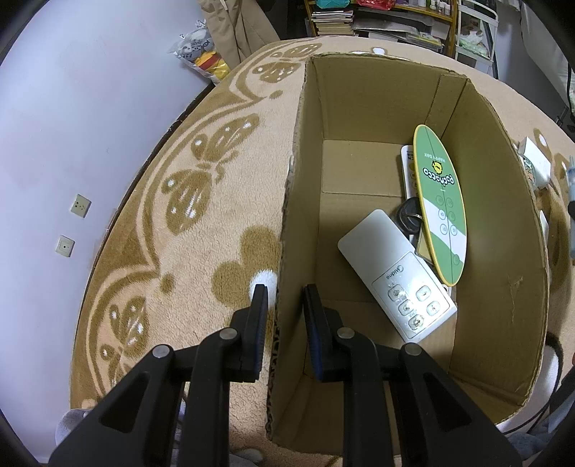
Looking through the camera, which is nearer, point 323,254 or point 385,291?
point 385,291

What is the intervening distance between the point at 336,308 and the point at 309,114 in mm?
148

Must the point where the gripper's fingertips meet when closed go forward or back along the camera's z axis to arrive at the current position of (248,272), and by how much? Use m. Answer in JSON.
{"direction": "forward", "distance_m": 0.077}

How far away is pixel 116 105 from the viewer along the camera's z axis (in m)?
0.645

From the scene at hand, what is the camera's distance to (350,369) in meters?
0.060

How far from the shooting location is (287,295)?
0.092 m

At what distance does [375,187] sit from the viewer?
199mm

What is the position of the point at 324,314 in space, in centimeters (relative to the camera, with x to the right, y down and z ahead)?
(1.7, 3.5, 9.2)

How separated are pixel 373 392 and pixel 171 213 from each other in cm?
29.0

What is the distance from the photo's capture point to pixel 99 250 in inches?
32.44

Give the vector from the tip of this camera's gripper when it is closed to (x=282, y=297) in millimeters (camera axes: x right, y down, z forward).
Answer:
(-1, -10, -45)

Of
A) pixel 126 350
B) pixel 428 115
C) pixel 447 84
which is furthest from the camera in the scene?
pixel 126 350

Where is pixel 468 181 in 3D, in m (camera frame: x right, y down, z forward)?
(0.161, -0.047, 0.141)

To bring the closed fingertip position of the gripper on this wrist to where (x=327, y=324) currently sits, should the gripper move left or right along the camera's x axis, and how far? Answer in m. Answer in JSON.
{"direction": "right", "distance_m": 0.018}

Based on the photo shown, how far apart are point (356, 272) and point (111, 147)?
3.598ft

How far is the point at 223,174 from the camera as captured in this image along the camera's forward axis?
0.263 meters

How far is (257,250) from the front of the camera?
21.3 centimetres

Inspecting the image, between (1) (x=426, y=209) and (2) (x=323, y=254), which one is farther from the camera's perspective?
(2) (x=323, y=254)

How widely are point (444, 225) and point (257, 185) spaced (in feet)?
0.626

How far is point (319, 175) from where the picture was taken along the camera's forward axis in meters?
0.199

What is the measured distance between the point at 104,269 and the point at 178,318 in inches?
7.88

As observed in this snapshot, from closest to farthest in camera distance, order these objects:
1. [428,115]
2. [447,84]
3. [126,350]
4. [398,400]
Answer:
[398,400] < [447,84] < [428,115] < [126,350]

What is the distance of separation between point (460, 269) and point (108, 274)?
44.5 cm

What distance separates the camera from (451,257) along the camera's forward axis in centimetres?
13.8

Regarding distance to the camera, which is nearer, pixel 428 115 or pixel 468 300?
pixel 468 300

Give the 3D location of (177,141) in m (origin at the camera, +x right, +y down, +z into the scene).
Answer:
(-0.185, -0.161, 0.329)

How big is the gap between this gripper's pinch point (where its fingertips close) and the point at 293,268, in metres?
0.036
